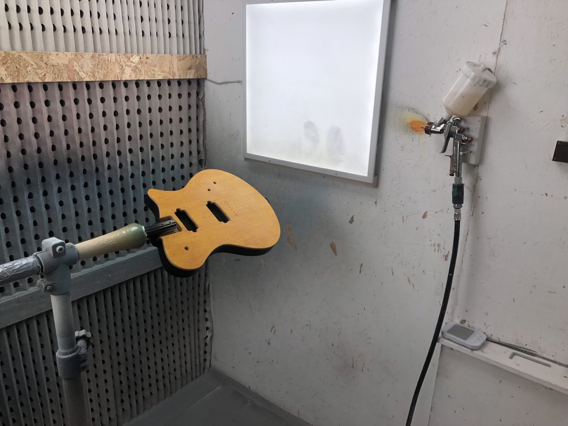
how long is the wall-mounted gun holder @ <476, 136> actually, not in the image
In meters, please.
0.13m.

What size is the spray gun @ <455, 128> along its longest edge, in meters?
0.41m.

Verify: width of the spray gun @ <455, 128> > 0.08m? (Y/N)
Y.

The wooden handle @ <113, 241> or the guitar body @ <212, 220>, farther from camera?
The guitar body.

